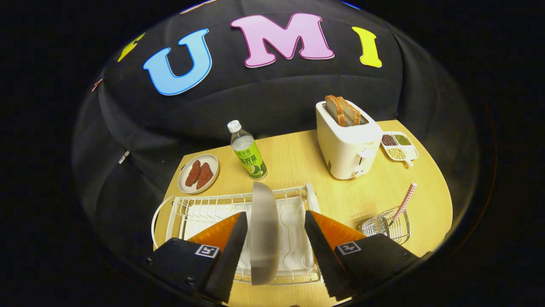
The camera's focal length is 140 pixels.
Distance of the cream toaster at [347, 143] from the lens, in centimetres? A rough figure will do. 25 cm.
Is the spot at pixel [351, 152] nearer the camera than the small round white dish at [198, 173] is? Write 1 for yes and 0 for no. 1
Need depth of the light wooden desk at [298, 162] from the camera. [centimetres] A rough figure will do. 44 cm.
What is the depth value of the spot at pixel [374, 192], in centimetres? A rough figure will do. 29 cm.
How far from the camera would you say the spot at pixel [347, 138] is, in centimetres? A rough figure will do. 25 cm.
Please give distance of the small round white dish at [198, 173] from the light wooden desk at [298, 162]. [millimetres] 365 mm.
